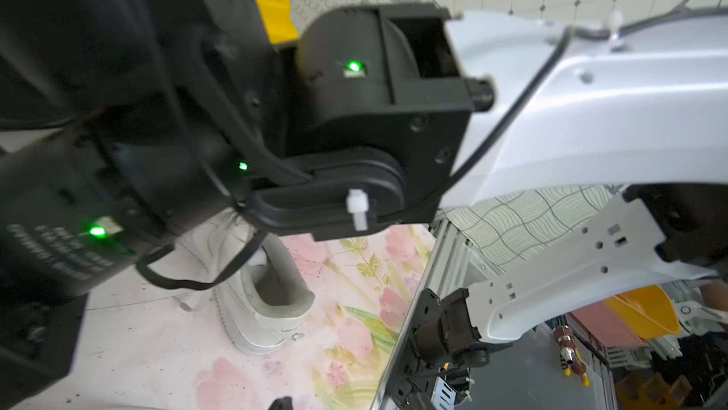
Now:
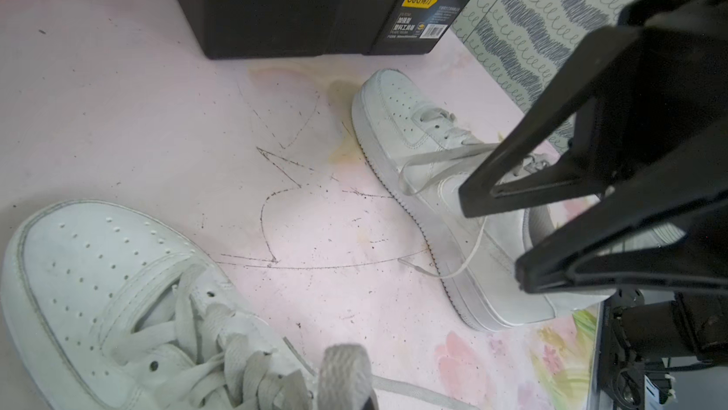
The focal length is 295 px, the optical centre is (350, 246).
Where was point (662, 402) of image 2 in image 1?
[457, 403]
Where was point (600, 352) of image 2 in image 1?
[394, 364]
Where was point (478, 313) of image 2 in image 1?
[239, 339]
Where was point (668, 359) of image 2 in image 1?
[446, 365]
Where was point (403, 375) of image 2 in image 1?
[151, 400]
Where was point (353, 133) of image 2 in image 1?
hidden
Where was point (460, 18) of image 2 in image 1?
hidden
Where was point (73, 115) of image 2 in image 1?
out of view
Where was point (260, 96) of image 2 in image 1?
hidden
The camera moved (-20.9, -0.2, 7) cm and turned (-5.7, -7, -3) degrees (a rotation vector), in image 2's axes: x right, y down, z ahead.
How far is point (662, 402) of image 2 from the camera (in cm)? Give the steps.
In image 1: (457, 403)
Lens distortion: small, but non-square pixels can throw off triangulation
Depth ≈ 40.4 cm
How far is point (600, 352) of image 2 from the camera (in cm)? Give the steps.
In image 1: (394, 364)
Lens distortion: small, but non-square pixels can throw off triangulation
Depth ≈ 38.1 cm
